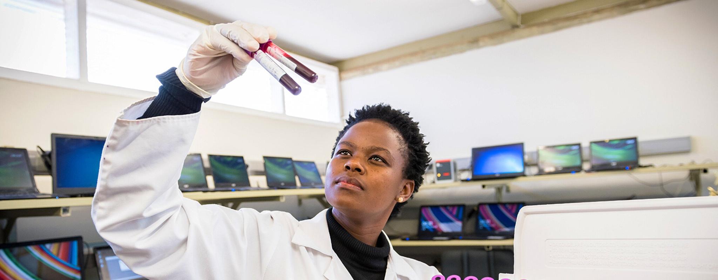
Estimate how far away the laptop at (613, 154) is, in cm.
361.3
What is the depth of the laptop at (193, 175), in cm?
315.0
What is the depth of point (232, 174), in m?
3.48
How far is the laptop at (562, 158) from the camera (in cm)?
383.6
